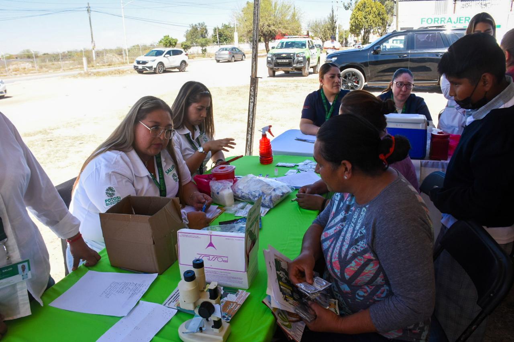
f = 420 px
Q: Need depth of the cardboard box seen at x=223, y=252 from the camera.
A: 125.1 cm.
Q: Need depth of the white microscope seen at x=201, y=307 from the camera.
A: 104.7 cm.
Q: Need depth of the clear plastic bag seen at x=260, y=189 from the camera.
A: 190.2 cm.
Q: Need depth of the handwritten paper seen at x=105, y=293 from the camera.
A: 128.1 cm.
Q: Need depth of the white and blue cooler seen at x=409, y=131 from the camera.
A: 242.1 cm.
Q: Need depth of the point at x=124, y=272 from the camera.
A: 138.0 cm.
